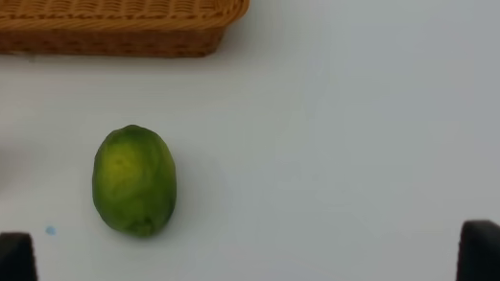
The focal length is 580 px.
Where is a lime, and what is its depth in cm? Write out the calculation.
Location: (134, 178)
Edges: (134, 125), (134, 236)
Size in pixels = 236 − 125 = 111 px
True size ≈ 8.0 cm
Distance = focal length × true size ÷ size in pixels = 580 × 8.0 ÷ 111 = 41.8 cm
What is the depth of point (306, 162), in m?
0.472
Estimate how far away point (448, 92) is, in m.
0.528
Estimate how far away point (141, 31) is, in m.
0.496
